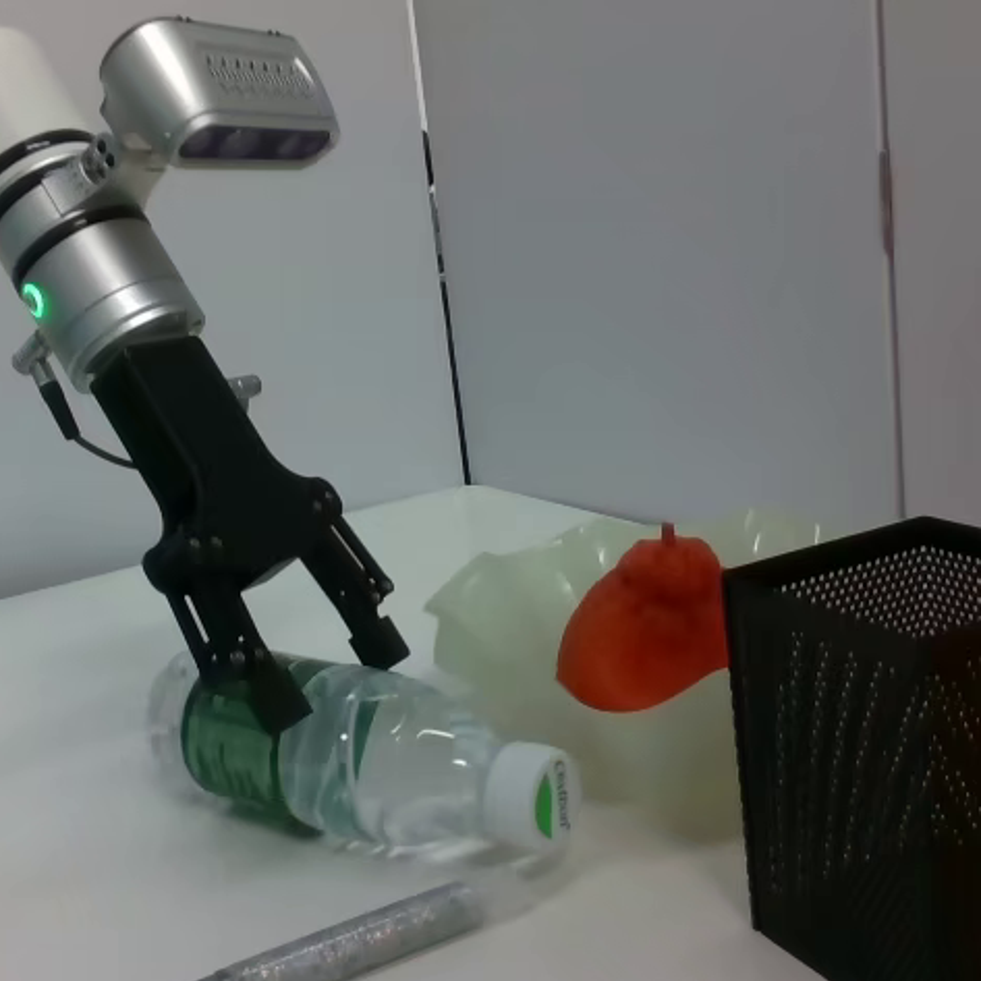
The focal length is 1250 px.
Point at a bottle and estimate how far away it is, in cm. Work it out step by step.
Location: (393, 768)
Opposite edges: (347, 841), (380, 672)
Size in pixels = √((380 − 347)² + (841 − 672)²) = 172 px
Actual size ≈ 5.9 cm
Distance from the camera = focal length × actual size ÷ size in pixels = 1250 × 5.9 ÷ 172 = 42.9 cm
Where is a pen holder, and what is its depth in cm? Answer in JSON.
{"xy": [853, 633], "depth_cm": 29.9}
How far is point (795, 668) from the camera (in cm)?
32.1
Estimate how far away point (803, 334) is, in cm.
66.1
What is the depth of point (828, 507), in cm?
67.2
